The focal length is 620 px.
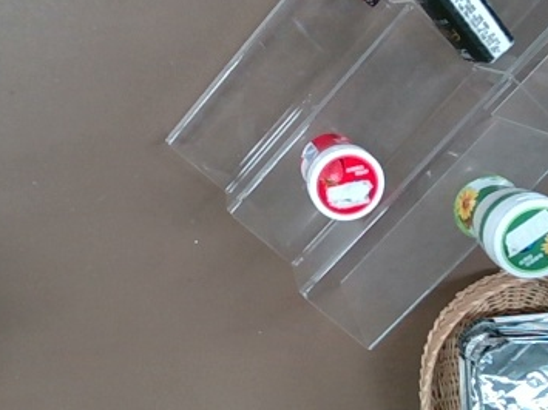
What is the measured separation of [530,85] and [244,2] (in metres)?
0.275

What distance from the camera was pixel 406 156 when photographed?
616mm

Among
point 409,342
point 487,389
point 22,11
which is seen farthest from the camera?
point 409,342

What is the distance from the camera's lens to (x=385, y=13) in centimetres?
56.9

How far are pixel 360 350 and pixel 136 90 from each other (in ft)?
1.193

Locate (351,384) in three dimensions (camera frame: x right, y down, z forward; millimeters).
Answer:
(86, 200, 684)

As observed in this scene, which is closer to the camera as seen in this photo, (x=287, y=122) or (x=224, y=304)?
(x=287, y=122)

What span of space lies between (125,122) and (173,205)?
0.095 m

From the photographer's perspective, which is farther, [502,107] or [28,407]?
[28,407]

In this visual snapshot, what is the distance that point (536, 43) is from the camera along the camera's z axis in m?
0.580

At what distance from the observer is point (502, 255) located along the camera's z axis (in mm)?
400

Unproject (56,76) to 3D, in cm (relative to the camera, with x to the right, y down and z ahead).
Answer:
(-20.5, -12.2, 57.1)

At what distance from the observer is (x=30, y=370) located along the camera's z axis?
2.145 ft

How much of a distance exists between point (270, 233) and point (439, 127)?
0.645 ft

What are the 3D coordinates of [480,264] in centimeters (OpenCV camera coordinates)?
(22.2, 6.4, 66.7)

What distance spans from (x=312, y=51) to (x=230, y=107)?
0.093m

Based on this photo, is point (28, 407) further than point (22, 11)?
Yes

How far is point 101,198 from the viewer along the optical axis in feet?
1.987

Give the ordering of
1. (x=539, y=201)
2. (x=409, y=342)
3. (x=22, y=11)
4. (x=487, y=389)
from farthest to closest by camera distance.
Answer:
(x=409, y=342)
(x=487, y=389)
(x=22, y=11)
(x=539, y=201)

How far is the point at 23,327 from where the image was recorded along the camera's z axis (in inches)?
25.20

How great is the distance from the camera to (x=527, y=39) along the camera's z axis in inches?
22.93

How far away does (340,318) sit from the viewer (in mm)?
595

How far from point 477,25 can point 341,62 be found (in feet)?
0.600
